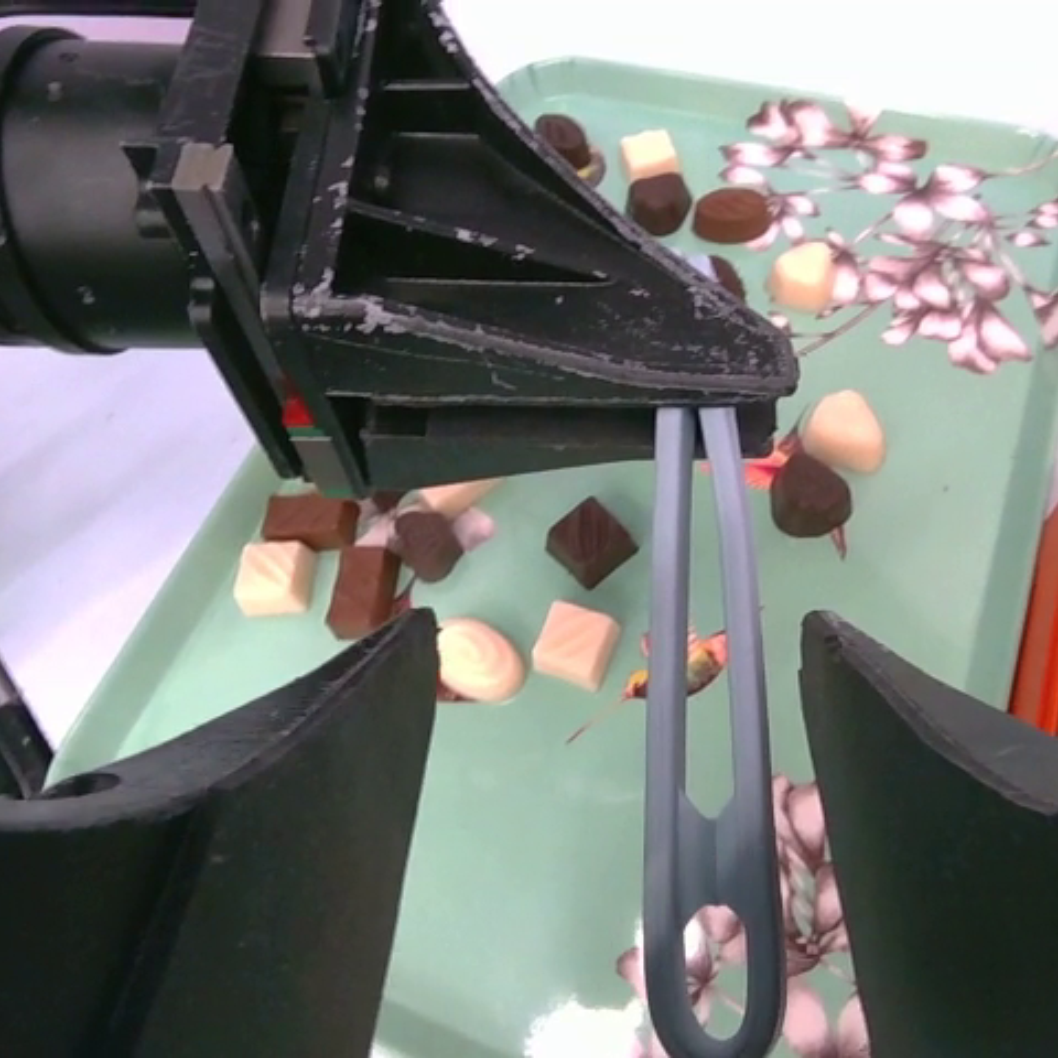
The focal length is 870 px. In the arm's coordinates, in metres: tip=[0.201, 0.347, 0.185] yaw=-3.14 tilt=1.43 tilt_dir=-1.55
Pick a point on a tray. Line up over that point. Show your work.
Tray: pixel (516, 931)
Where the gripper would land: (678, 833)
Error right in the picture ≈ -0.054 m
Error up in the picture ≈ -0.030 m
Picture right, in the arm's axes = (cos(yaw), sin(yaw)) = (cos(-3.14), sin(-3.14)) = (-1.000, -0.002)
Picture up, in the arm's axes = (-sin(yaw), cos(yaw)) = (0.002, -1.000)
Move = error right * picture right + error up * picture up = -0.054 * (-1.000, -0.002) + (-0.030) * (0.002, -1.000) = (0.054, 0.030) m
Target = tip + move = (0.201, 0.347) + (0.054, 0.030) = (0.255, 0.377) m
Length of the move = sqrt(0.054^2 + 0.030^2) = 0.062 m
Lined up already (within 0.02 m)? 0.062 >= 0.02, so no
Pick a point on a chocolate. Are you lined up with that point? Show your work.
Chocolate: pixel (585, 541)
Where the gripper would land: (678, 833)
Error right in the picture ≈ -0.031 m
Error up in the picture ≈ 0.103 m
Picture right, in the arm's axes = (cos(yaw), sin(yaw)) = (cos(-3.14), sin(-3.14)) = (-1.000, -0.002)
Picture up, in the arm's axes = (-sin(yaw), cos(yaw)) = (0.002, -1.000)
Move = error right * picture right + error up * picture up = -0.031 * (-1.000, -0.002) + 0.103 * (0.002, -1.000) = (0.031, -0.103) m
Target = tip + move = (0.201, 0.347) + (0.031, -0.103) = (0.232, 0.244) m
Length of the move = sqrt(0.031^2 + (-0.103)^2) = 0.108 m
Lined up (within 0.02 m)? 0.108 >= 0.02, so no
